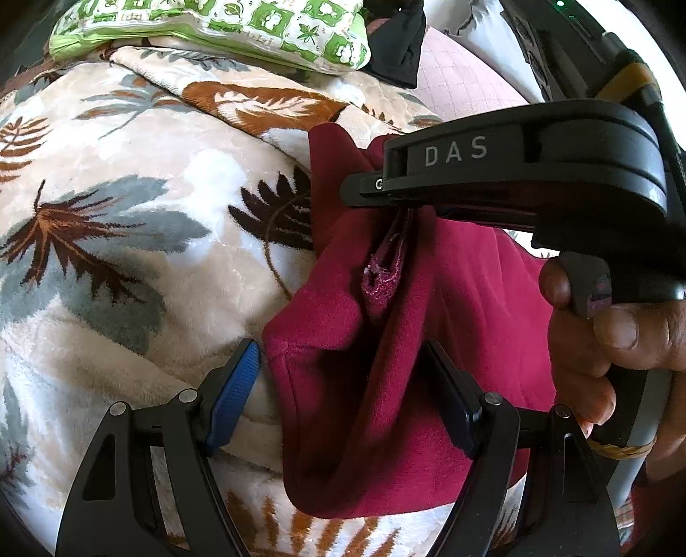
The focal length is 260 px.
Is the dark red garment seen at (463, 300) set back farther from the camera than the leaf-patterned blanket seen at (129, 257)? Yes
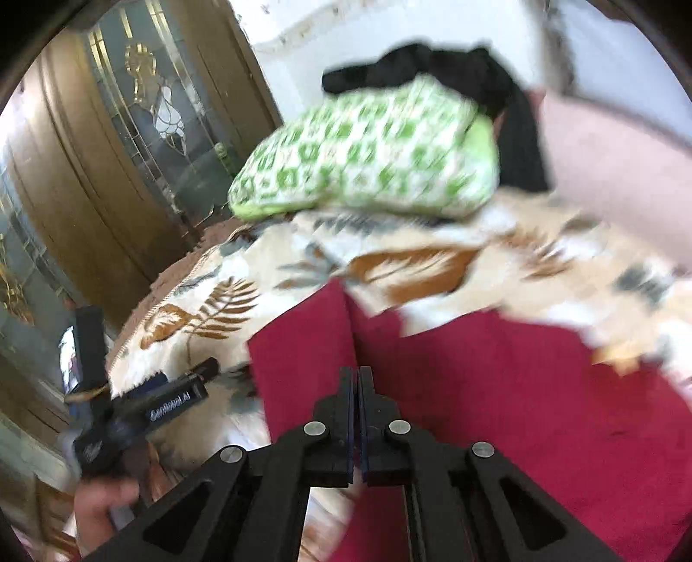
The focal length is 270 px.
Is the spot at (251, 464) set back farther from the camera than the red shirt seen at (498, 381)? No
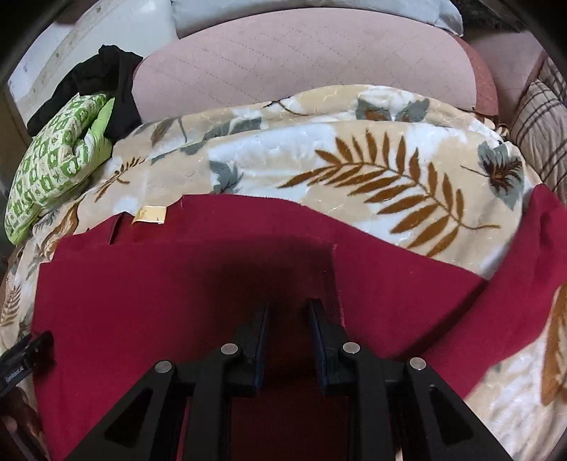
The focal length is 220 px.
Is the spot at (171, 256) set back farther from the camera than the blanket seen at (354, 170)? No
